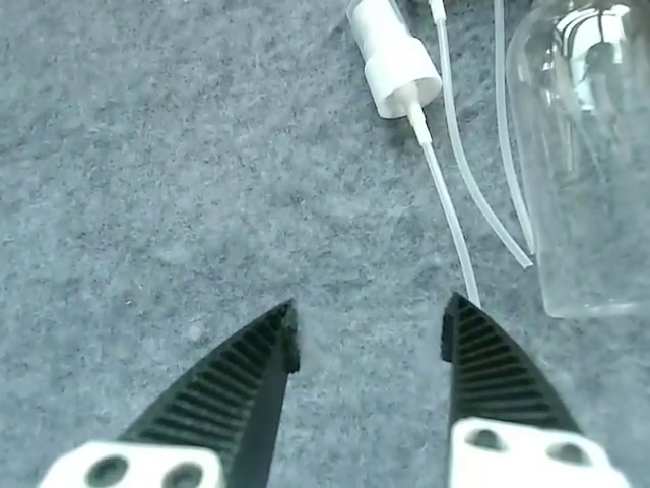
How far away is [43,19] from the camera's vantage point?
204 mm

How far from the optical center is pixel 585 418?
5.69 inches

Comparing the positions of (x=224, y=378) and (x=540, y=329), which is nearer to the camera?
(x=224, y=378)

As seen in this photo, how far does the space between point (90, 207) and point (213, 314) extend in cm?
6.9

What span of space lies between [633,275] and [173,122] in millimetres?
174

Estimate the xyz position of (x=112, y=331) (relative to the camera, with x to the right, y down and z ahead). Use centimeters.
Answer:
(-8.3, 3.5, 18.0)

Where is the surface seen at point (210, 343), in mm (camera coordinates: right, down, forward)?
(-42, 37, 172)

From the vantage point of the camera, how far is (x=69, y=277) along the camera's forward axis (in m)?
0.186

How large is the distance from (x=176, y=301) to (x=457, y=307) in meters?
0.105

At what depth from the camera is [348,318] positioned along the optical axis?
0.162 m

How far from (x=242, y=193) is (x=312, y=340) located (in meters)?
0.061

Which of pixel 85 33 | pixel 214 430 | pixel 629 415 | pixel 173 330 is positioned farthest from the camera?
pixel 85 33

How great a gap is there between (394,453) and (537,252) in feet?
0.270

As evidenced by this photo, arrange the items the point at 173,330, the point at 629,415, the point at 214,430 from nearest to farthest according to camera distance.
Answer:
the point at 214,430 → the point at 629,415 → the point at 173,330

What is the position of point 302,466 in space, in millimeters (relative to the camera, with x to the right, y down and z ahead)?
(-8, 77, 160)

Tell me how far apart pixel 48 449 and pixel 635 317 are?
21.6cm

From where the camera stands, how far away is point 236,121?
0.590 ft

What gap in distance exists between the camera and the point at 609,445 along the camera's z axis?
142 millimetres

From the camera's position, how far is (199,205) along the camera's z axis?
0.179 metres

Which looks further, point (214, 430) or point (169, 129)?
point (169, 129)

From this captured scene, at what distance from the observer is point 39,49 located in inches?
7.96

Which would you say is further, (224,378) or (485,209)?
(485,209)

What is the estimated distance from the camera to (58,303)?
18.6cm
